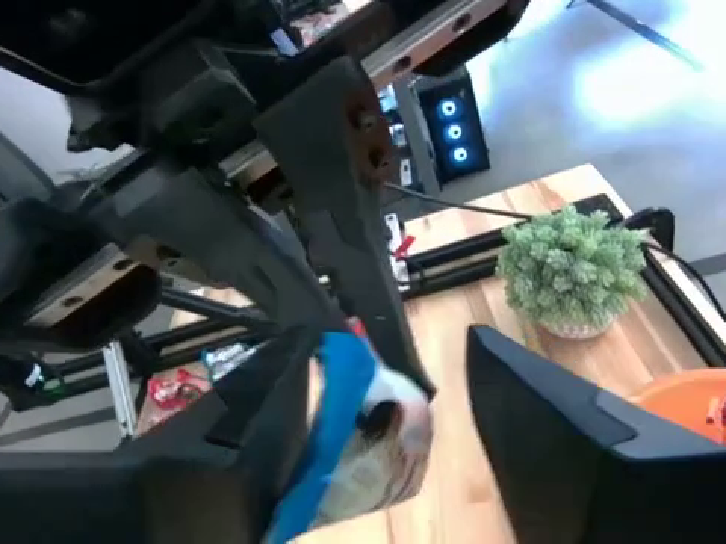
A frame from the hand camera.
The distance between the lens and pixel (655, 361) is 21 in.
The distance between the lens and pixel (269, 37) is 5 in.
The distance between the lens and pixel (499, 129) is 104 in.
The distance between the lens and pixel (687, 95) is 90 in.
